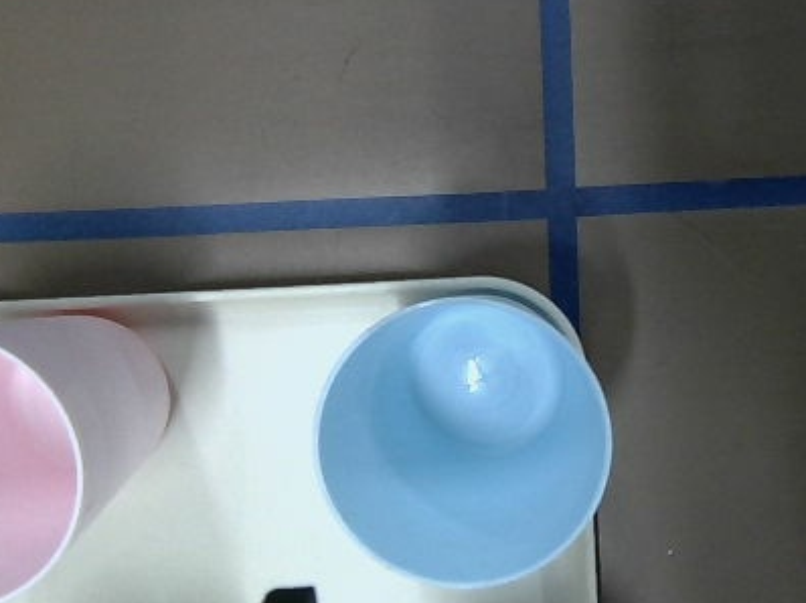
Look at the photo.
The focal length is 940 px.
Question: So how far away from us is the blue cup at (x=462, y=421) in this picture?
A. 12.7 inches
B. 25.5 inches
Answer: A

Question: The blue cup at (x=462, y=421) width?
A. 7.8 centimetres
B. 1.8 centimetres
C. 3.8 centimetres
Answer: A

